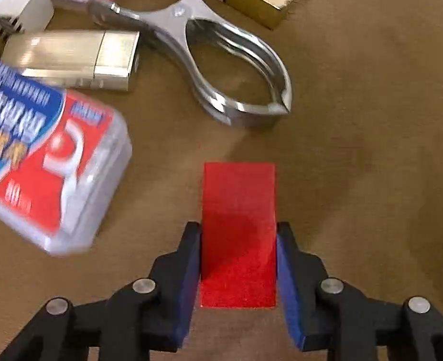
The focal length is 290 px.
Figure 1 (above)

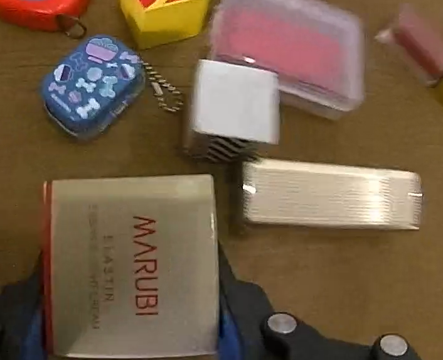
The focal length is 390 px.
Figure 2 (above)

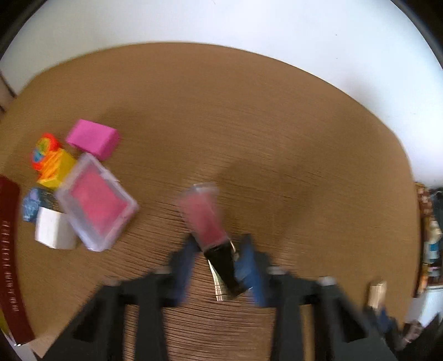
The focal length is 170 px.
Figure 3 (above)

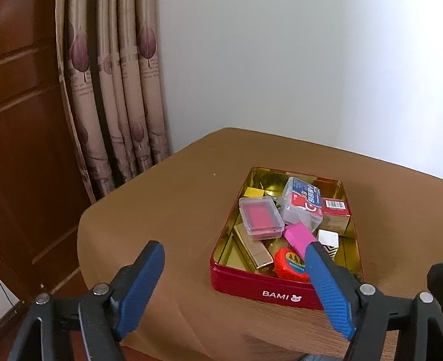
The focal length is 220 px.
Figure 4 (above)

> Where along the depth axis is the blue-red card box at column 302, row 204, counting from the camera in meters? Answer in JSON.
{"result_m": 0.343}
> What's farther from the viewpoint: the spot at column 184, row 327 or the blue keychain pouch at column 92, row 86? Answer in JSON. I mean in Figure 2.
{"result": "blue keychain pouch at column 92, row 86"}
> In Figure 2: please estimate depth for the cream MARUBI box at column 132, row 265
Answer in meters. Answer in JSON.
{"result_m": 0.093}
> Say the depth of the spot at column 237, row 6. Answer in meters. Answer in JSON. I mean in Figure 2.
{"result_m": 0.170}
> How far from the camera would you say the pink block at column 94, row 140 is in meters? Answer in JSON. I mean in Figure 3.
{"result_m": 0.125}
